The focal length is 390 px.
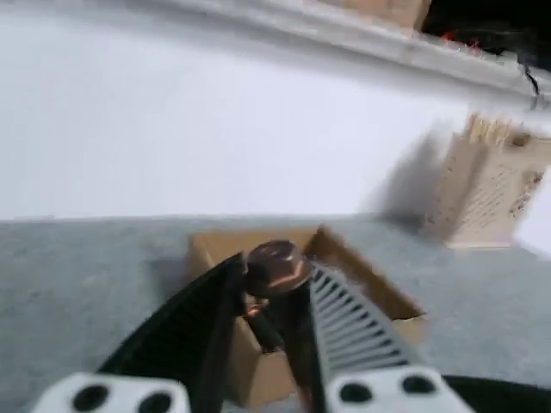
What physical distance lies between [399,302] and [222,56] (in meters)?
0.310

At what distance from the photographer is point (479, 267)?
54.4 centimetres

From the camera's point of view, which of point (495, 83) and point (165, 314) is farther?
point (495, 83)

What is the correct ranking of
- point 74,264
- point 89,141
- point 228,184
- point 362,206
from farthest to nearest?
point 362,206 > point 228,184 > point 89,141 > point 74,264

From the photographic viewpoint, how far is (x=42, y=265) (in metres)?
0.359

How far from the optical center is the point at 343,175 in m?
0.581

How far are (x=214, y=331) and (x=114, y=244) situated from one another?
35.5 centimetres

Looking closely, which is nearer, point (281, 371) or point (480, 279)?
point (281, 371)

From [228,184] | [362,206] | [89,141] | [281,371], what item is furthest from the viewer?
[362,206]

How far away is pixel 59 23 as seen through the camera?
0.349m

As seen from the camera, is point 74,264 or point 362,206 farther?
point 362,206

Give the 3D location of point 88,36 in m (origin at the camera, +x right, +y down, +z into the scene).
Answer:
(-0.174, -0.159, 0.363)

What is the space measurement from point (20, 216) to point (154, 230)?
13.6 cm

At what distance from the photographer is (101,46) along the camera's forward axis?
371 millimetres

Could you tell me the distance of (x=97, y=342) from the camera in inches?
11.33

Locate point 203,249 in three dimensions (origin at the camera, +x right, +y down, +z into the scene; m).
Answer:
(-0.066, 0.039, 0.359)

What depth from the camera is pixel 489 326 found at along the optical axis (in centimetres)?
41.1

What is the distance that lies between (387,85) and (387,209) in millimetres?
211

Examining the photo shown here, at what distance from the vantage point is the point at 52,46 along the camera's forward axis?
1.164 feet

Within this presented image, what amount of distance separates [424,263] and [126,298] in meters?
0.377

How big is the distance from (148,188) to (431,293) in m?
0.351

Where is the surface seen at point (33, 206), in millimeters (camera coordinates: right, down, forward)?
(-254, -1, 410)

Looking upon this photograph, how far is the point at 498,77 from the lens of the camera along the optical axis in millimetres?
583
